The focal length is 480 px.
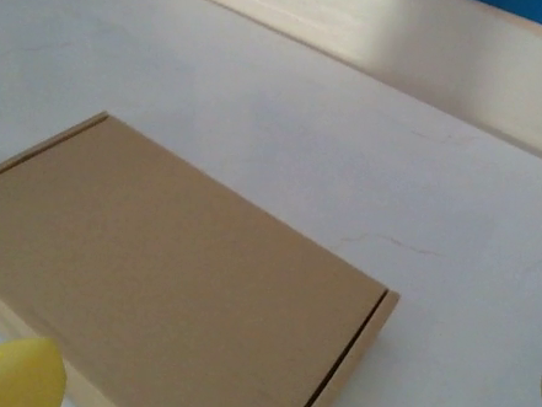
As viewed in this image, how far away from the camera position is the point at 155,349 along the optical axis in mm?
269

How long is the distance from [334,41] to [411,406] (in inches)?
18.39

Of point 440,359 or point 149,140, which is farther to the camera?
point 149,140

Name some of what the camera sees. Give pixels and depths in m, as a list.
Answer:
- box (151, 289): 0.296 m

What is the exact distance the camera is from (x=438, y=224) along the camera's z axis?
17.15 inches

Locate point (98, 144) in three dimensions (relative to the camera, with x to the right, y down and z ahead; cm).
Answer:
(-13.5, -4.7, 38.5)

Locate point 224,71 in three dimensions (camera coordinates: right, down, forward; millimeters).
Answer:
(-56, -158, 579)

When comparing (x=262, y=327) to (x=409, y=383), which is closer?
(x=262, y=327)

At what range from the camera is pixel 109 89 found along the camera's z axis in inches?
20.82

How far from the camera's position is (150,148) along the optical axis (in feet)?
1.272

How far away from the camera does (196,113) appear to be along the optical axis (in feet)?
1.684

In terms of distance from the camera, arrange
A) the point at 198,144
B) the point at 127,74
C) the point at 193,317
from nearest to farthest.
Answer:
the point at 193,317, the point at 198,144, the point at 127,74

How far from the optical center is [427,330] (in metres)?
0.356

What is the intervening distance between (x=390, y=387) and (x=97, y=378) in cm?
18.6

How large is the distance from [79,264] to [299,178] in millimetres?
222

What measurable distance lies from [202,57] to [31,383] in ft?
1.820

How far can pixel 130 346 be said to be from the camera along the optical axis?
10.62 inches

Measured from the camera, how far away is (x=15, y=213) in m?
0.326
